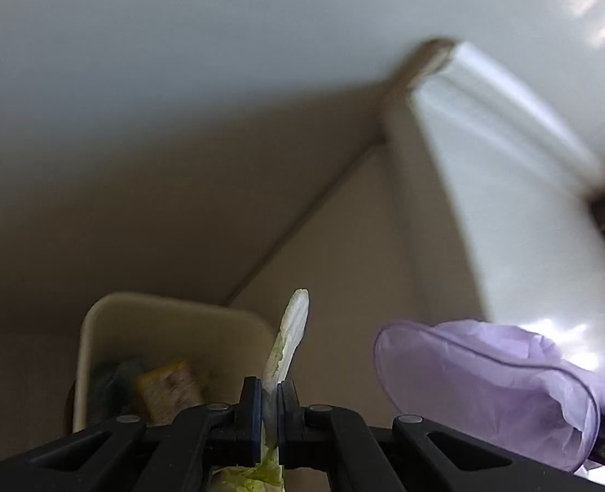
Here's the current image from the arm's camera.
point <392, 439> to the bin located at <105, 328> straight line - 16.6 in.
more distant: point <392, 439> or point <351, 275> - Point <351, 275>.
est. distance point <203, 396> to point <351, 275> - 11.5 in.
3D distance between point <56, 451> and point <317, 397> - 13.5 in.
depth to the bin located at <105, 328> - 16.8 in.
